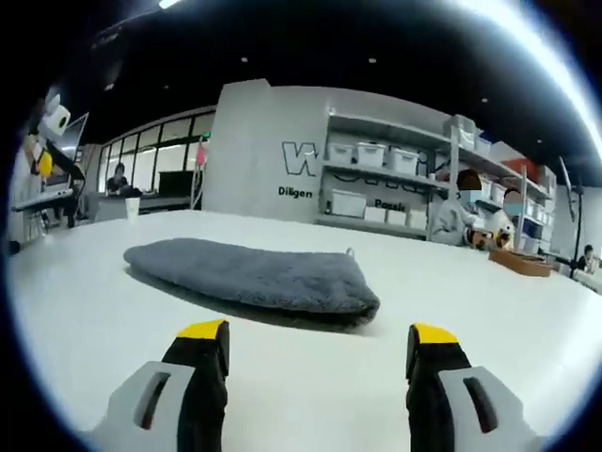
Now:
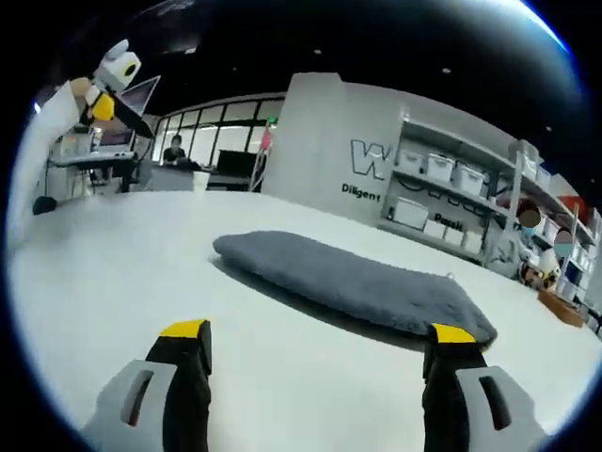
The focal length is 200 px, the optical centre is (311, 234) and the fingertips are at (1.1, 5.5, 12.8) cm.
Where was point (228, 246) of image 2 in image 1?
[135, 256]
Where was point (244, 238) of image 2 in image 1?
[149, 248]
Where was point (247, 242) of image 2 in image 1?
[150, 251]
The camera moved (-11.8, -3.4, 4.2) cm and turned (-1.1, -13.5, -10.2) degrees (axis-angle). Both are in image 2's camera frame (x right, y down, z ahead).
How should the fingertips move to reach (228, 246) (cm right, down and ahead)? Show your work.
Same point in image 1: (135, 256)
Lens distortion: too large to triangulate
Estimated depth: about 23.6 cm
Right of the camera: about -10.6 cm
Down from the camera: about 1.4 cm
From the fingertips = (right, down, depth) - fingertips = (-10.6, 1.4, 23.6) - (1.1, 5.5, 12.8) = (-11.7, -4.1, 10.8) cm
Between the fingers? no
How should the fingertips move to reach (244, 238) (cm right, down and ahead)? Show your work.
Same point in image 1: (149, 248)
Lens distortion: too large to triangulate
Estimated depth: about 27.2 cm
Right of the camera: about -9.5 cm
Down from the camera: about 0.5 cm
From the fingertips = (right, down, depth) - fingertips = (-9.5, 0.5, 27.2) - (1.1, 5.5, 12.8) = (-10.6, -5.0, 14.4) cm
Between the fingers? no
